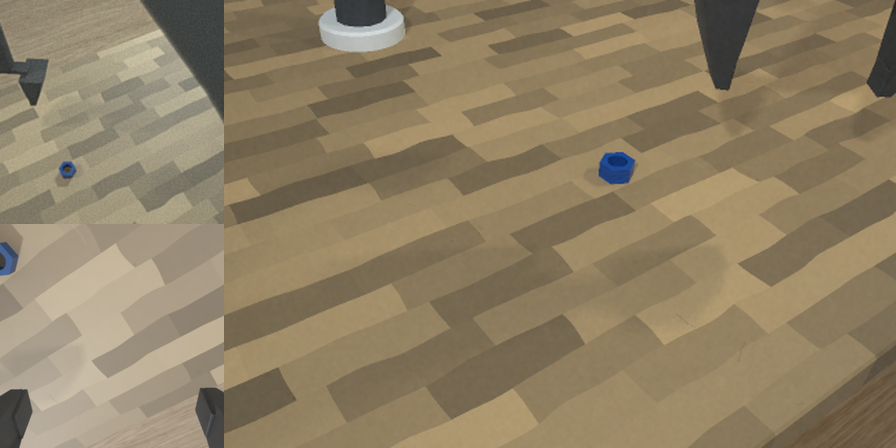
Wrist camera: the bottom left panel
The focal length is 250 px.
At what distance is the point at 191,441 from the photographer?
4.034 ft

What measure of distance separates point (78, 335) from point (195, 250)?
0.450 feet

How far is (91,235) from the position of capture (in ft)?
0.69

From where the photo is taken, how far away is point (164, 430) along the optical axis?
1.20 metres

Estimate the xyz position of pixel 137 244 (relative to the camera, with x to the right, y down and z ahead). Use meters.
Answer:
(0.022, -0.080, 0.212)

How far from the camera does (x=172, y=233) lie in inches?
8.16

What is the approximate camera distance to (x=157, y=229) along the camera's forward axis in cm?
20.6

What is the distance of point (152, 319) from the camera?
243 mm

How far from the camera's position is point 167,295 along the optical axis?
23.2 centimetres

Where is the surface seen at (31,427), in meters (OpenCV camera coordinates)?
(-0.103, 0.118, 0.315)

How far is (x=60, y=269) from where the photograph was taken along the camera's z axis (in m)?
0.22

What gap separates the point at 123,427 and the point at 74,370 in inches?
4.03

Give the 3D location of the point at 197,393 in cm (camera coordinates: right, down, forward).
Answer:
(9.9, 6.7, 28.2)

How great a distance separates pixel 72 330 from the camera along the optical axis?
0.25m
